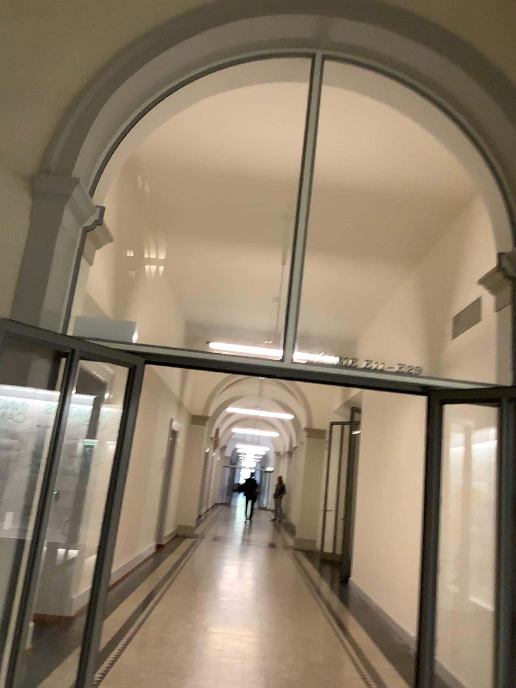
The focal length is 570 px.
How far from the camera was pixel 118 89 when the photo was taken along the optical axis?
3373mm

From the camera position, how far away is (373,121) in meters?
4.68

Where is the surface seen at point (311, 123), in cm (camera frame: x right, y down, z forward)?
(33, -137, 361)

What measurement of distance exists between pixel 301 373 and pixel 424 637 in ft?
4.86

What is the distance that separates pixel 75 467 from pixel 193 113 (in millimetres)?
2635

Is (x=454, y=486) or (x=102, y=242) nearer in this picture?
(x=102, y=242)

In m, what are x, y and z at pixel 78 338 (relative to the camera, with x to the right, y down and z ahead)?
(-0.92, -0.02, 2.92)

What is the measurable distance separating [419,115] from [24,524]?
3.52 meters

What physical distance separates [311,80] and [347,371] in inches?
74.4

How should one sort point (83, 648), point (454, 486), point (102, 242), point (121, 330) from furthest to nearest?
point (454, 486)
point (102, 242)
point (121, 330)
point (83, 648)

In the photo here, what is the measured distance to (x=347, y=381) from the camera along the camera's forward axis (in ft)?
10.8

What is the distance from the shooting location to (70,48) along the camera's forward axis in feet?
11.2

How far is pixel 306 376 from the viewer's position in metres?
3.28

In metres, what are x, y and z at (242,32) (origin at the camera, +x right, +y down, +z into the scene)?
(-0.10, -1.88, 3.49)

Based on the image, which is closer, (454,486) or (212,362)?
(212,362)

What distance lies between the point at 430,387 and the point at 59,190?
2.31m

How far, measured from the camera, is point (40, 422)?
299 centimetres

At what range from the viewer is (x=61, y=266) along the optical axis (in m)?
3.15

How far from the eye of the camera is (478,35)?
351 cm

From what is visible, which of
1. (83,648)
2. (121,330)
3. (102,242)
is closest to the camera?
(83,648)

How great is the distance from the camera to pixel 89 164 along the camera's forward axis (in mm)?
3275

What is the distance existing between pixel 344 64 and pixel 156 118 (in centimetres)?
129

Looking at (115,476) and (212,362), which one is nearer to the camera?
(115,476)
